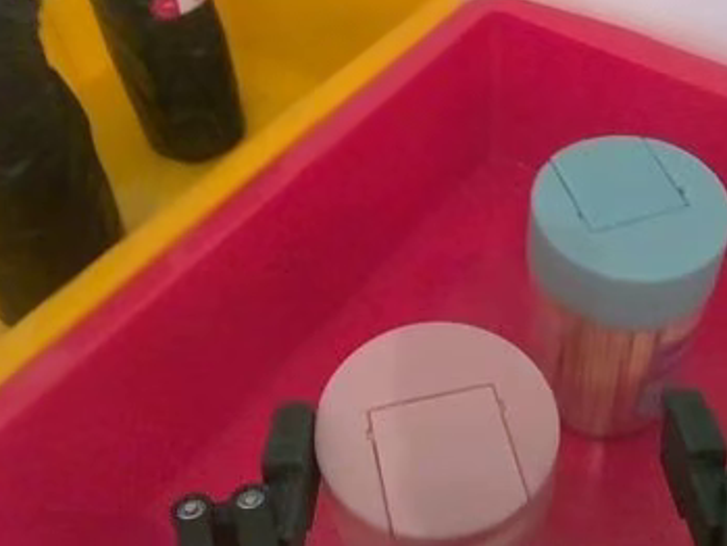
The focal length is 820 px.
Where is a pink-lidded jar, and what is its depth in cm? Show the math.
Location: (434, 474)
Edges: (317, 457), (557, 457)
Size in pixels = 557 - 317 = 240 px
Actual size: about 4.6 cm
Distance = focal length * actual size / size in pixels = 820 * 4.6 / 240 = 15.7 cm
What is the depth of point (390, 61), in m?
0.265
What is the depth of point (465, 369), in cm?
16.6
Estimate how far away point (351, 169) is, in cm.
25.1
